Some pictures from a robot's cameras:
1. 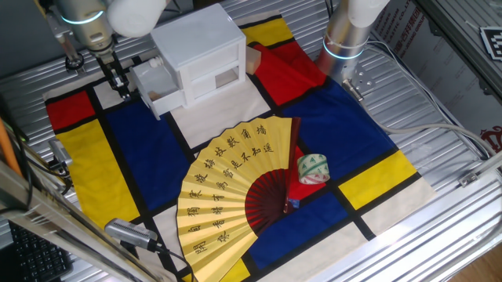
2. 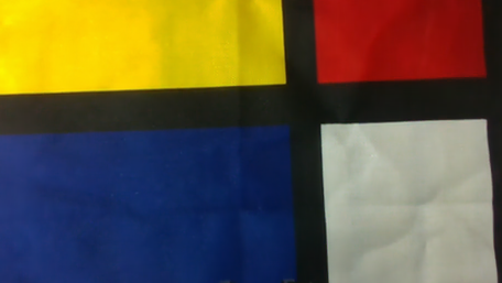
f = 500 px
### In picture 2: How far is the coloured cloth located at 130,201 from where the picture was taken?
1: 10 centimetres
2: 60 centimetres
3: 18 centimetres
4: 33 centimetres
4

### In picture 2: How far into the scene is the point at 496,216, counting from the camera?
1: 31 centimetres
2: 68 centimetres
1

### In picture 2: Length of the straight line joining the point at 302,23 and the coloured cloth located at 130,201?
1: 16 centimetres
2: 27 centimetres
1

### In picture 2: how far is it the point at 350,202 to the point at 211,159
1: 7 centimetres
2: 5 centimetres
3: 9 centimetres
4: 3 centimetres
3

